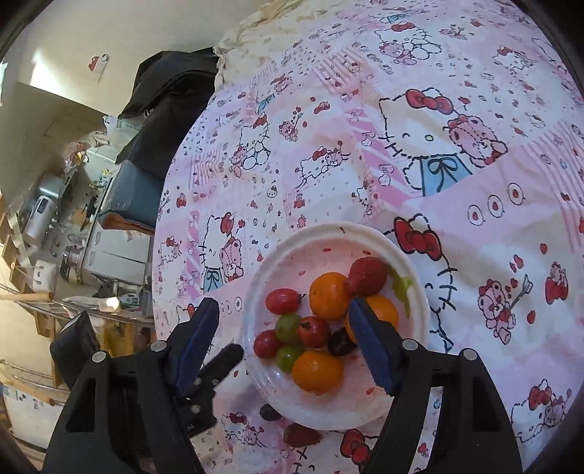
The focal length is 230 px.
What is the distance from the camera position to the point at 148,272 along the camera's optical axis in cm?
219.4

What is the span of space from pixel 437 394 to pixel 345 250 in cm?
15.8

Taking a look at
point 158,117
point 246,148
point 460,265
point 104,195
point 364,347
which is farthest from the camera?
point 104,195

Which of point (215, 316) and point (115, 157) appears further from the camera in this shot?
point (115, 157)

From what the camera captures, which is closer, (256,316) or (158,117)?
(256,316)

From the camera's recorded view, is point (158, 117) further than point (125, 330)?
No

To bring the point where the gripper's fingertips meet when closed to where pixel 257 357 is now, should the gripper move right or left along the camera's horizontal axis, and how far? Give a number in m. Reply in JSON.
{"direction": "left", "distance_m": 0.028}

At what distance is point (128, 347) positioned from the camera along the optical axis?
1236 mm

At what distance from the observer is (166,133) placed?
62.4cm

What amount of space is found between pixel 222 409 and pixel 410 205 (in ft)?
1.055

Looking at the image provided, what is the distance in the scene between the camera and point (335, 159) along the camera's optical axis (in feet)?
0.792

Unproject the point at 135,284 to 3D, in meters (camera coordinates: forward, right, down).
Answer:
(2.075, -1.628, 0.468)

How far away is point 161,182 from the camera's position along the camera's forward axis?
533 mm

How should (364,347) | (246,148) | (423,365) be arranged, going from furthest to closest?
(246,148) > (364,347) > (423,365)

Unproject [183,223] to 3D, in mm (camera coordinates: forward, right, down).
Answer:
(406, -192, -37)

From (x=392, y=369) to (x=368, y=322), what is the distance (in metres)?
0.028

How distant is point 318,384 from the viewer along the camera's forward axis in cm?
16.1

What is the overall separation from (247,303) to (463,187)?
0.250 m

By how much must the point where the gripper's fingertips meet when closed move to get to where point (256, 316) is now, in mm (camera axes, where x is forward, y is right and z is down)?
(120, -32, 49)

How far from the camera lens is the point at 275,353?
0.213 m

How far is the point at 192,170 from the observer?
44.6cm

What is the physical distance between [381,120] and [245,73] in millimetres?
640

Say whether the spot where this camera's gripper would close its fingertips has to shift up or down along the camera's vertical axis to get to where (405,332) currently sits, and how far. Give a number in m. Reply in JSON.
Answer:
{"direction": "down", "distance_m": 0.034}

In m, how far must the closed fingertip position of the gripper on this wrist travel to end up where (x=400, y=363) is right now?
0.076

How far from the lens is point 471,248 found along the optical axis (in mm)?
124

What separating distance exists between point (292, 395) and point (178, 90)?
1.126 m

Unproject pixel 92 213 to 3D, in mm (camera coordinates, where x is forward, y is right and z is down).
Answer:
(2007, -2332, -352)
